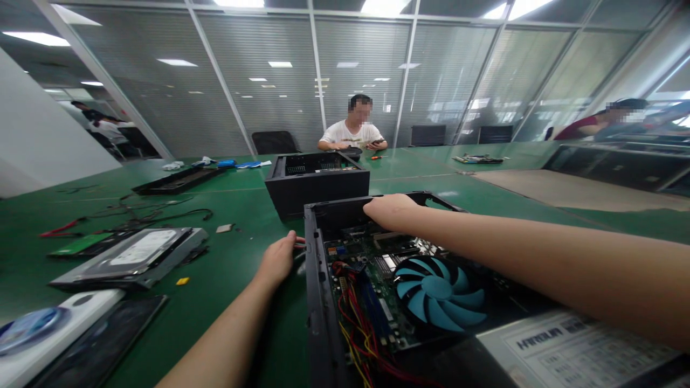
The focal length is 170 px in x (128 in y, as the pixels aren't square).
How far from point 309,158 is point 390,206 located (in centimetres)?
59.7

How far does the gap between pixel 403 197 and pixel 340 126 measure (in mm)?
1532

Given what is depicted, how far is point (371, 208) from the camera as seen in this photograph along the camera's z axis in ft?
0.969

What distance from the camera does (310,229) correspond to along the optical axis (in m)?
0.247

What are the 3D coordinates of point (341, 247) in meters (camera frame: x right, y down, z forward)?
(-0.015, 0.145, 0.382)

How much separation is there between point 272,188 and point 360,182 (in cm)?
23.6

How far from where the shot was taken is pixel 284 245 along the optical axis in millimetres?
309

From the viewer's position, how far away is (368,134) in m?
1.583

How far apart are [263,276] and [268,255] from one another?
0.045 m

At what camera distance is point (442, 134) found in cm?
231.0

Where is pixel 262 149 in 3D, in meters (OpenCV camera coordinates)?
(-1.203, -0.940, 2.363)

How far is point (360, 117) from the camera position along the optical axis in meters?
1.476

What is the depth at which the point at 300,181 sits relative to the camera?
0.433m

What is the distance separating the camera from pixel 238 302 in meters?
0.236

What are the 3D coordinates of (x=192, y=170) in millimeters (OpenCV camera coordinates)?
(-920, -230, 997)

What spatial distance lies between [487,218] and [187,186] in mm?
1112

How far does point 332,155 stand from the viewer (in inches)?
30.52
